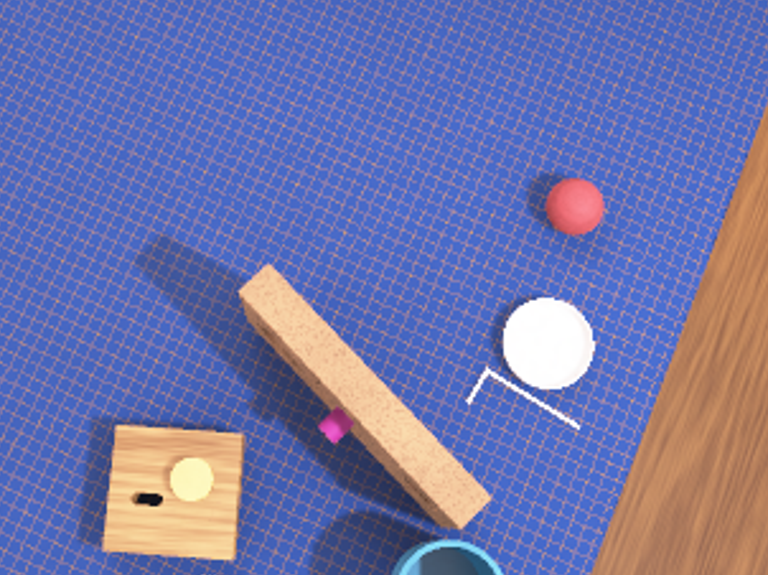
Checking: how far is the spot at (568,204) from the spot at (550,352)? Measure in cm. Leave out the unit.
11
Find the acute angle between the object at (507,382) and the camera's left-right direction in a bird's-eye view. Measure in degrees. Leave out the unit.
31
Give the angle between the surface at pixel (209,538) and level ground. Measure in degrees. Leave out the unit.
0
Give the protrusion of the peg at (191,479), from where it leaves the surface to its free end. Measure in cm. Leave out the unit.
1
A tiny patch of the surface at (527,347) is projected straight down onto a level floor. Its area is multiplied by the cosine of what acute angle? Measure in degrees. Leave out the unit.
0
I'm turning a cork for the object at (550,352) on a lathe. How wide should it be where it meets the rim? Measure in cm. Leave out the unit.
6
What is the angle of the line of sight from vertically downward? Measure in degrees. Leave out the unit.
11
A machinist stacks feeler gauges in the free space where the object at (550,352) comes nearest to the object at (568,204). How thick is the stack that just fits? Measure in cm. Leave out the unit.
5
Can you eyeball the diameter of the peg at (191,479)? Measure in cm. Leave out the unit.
3
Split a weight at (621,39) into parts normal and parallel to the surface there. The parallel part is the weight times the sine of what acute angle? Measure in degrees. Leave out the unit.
0
